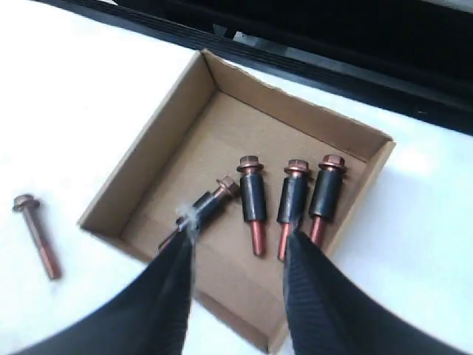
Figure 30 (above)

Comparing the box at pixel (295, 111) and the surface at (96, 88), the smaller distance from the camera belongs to the box at pixel (295, 111).
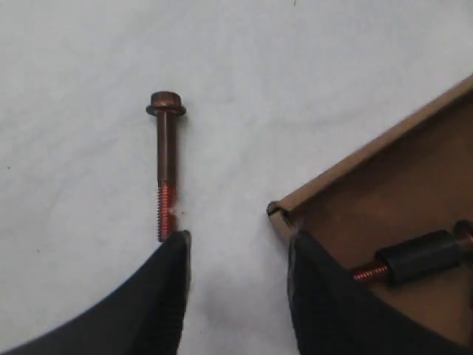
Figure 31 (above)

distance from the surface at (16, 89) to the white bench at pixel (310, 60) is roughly 168 millimeters
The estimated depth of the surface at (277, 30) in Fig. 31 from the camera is 211 millimeters.
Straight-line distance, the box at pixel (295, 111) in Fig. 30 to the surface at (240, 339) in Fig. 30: 176 millimeters.
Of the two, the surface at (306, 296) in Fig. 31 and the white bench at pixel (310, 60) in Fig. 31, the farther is the white bench at pixel (310, 60) in Fig. 31.
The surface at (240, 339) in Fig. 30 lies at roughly 265 millimeters from the camera.
